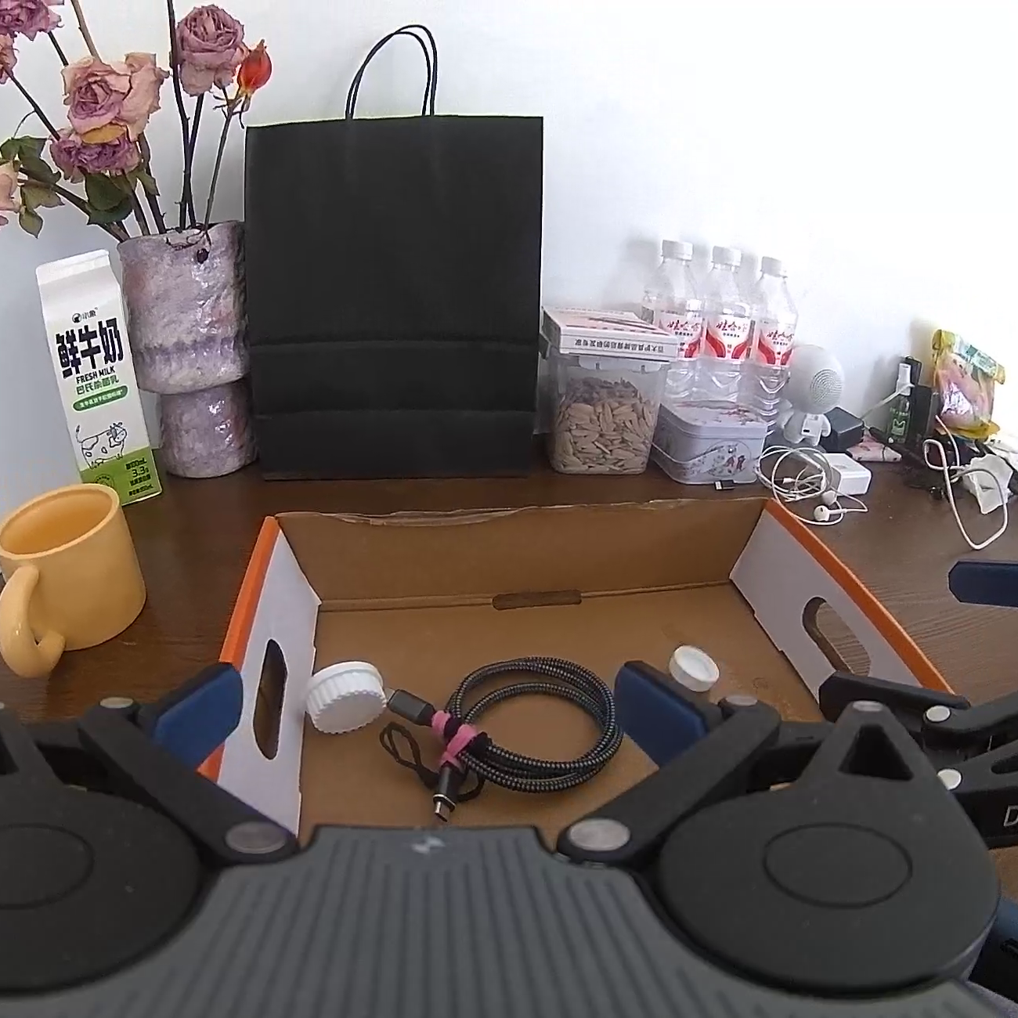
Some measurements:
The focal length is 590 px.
What's the distance between the big cap located at (347, 695) and the box located at (291, 594)? Round it.
3 inches
The big cap located at (347, 695) or the box located at (291, 594): which one is nearer the camera?
the big cap
Quick one: is the big cap located at (347, 695) under 3.4 inches wide? Return a boolean.
true
Please tell me the depth of the small cap located at (693, 668) as seen from the camera. Round it.
12 inches
